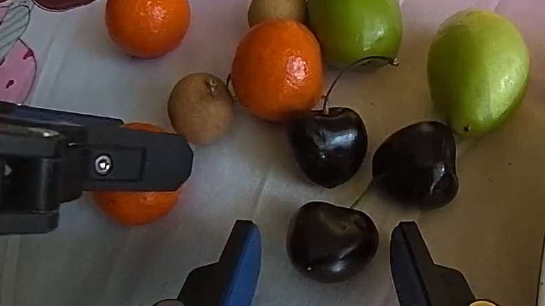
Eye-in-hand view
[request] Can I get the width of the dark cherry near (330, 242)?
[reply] about 2.7 cm
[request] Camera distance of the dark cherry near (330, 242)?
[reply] about 11.8 cm
